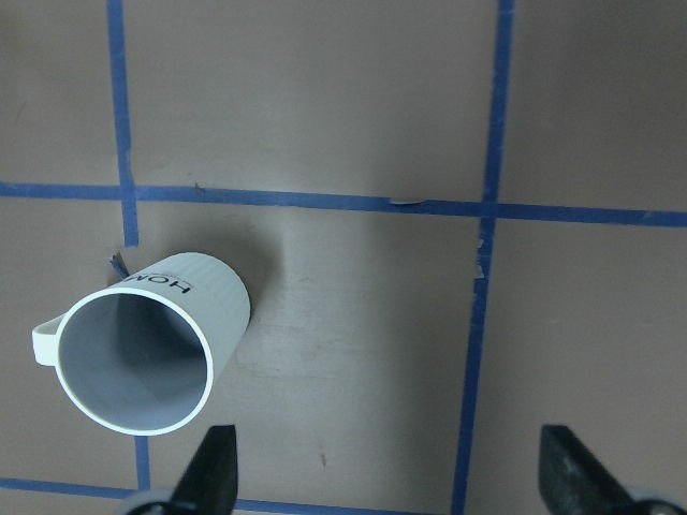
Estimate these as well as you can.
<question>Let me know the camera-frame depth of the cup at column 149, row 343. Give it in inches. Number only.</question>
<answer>13.2</answer>
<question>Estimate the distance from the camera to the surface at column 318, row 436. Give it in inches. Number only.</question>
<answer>14.5</answer>
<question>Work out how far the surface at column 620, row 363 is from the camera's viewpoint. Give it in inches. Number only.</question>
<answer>13.5</answer>
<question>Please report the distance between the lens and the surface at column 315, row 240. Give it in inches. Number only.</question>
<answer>13.1</answer>
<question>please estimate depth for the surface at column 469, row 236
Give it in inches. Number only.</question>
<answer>12.9</answer>
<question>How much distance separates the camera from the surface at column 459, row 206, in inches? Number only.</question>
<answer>12.8</answer>
